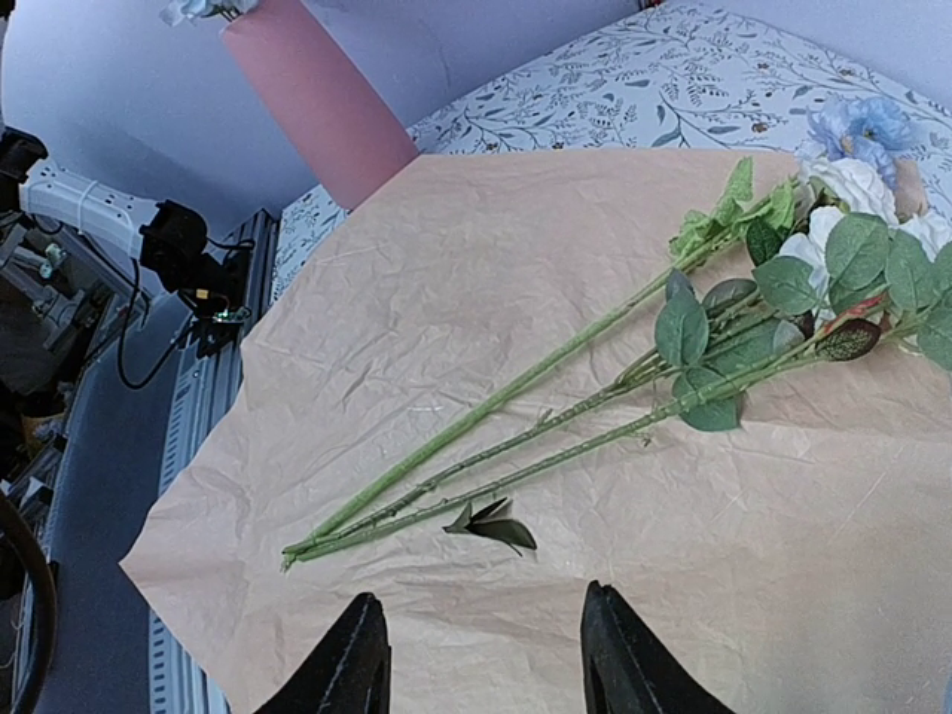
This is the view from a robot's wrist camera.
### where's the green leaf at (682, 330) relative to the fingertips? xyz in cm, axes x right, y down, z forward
(11.1, -6.6, 17.1)

